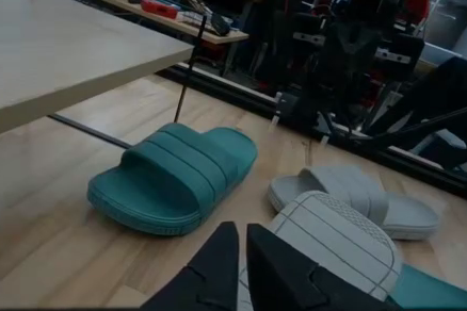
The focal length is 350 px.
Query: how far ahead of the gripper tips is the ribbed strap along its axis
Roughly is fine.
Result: 23 centimetres
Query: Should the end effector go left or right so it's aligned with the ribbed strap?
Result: left
